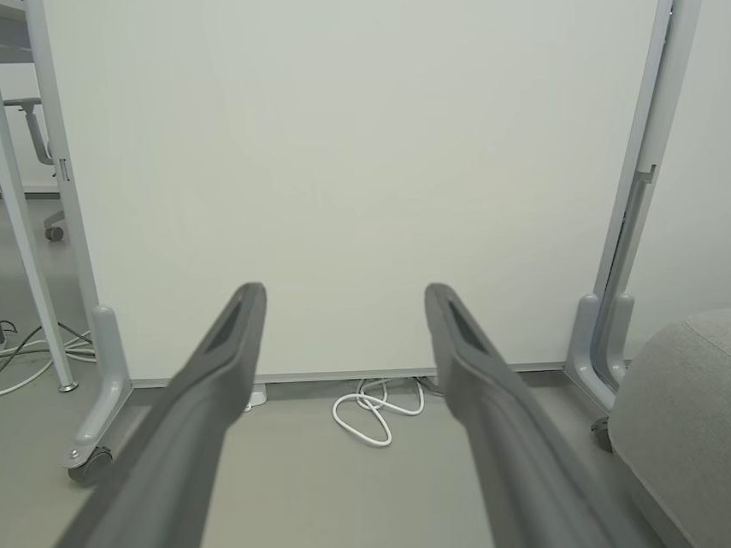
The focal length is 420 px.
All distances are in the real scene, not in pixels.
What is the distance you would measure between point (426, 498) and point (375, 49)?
0.73 meters

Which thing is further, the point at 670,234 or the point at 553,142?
the point at 670,234

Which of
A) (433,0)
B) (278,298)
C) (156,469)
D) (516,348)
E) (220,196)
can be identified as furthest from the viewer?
(516,348)

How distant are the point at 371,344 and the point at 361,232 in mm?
239

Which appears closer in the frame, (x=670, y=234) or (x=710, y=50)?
(x=710, y=50)

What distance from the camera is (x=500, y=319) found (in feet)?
2.83

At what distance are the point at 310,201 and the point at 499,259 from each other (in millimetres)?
376

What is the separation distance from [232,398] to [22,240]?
99.9 centimetres

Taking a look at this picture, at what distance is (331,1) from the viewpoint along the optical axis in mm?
614

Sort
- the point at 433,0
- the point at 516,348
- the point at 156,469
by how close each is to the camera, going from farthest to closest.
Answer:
the point at 516,348 → the point at 433,0 → the point at 156,469

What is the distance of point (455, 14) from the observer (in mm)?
638

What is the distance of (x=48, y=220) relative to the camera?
2.16 metres

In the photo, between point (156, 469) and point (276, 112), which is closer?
point (156, 469)

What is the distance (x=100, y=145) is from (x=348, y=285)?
0.48 m

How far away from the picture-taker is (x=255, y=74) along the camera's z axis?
0.64m

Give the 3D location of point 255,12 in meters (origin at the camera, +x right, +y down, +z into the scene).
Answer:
(-0.165, -0.394, 0.610)

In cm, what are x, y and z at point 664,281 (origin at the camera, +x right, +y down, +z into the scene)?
(62.2, 1.6, 86.5)

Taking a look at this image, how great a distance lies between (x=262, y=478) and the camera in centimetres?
71.7

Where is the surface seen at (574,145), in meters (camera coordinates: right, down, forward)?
(0.370, -0.228, 0.736)

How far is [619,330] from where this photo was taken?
0.89 metres

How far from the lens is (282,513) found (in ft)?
2.15

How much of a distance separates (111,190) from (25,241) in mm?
307

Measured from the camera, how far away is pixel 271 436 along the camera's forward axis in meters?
0.81
